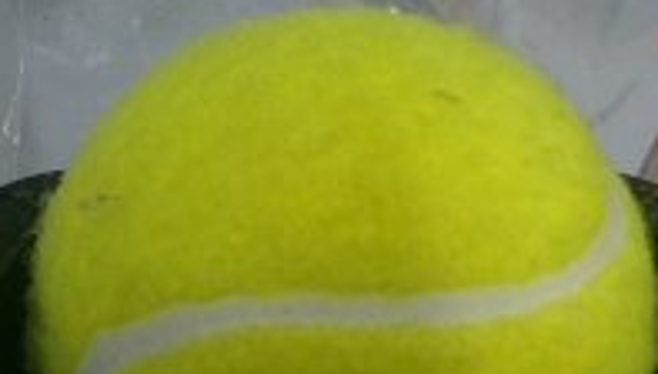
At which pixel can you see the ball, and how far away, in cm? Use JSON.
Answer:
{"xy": [349, 318], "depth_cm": 6.0}

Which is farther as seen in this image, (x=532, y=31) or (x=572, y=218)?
(x=532, y=31)

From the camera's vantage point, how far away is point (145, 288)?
0.063 meters

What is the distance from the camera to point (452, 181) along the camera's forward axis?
0.065 metres

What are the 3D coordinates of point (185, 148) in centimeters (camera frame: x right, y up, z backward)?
(-1.4, 0.4, -6.8)

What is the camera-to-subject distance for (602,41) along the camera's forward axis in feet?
1.116

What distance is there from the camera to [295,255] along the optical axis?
0.061m

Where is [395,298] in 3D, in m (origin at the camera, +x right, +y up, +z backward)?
(0.005, -0.009, -0.060)

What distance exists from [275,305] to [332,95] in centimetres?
2.1

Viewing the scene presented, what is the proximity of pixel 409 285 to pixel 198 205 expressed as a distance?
2.0 cm

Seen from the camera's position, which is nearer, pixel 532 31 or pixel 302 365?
pixel 302 365

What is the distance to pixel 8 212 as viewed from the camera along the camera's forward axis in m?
0.088

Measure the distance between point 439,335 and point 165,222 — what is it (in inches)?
1.02

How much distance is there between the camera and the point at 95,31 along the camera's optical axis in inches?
13.04

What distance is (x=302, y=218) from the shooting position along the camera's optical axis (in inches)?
2.43

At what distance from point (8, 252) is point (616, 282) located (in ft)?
0.207

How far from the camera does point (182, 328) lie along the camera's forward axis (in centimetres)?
6.1

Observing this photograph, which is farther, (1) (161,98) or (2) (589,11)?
(2) (589,11)
